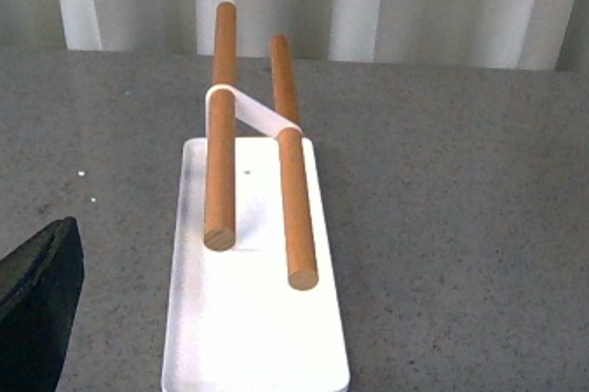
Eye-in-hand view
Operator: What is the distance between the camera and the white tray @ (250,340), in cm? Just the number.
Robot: 42
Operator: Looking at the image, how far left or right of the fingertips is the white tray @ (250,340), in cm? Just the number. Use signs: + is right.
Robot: -3
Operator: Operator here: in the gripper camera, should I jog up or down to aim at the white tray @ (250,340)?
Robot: down
